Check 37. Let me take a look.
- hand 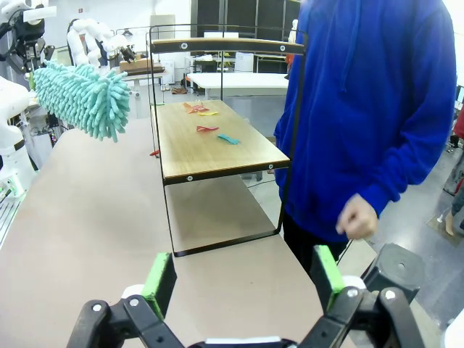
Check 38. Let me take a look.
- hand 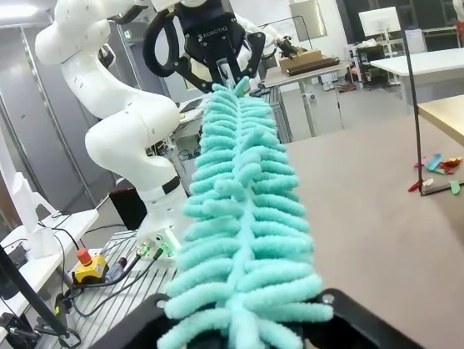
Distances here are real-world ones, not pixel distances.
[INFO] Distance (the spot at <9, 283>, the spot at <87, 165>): 3587 mm
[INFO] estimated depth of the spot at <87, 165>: 3902 mm
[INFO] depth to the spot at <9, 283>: 634 mm
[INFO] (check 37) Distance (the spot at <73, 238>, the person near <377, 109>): 637 mm
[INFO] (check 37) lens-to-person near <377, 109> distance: 410 mm
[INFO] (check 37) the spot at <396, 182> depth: 406 mm
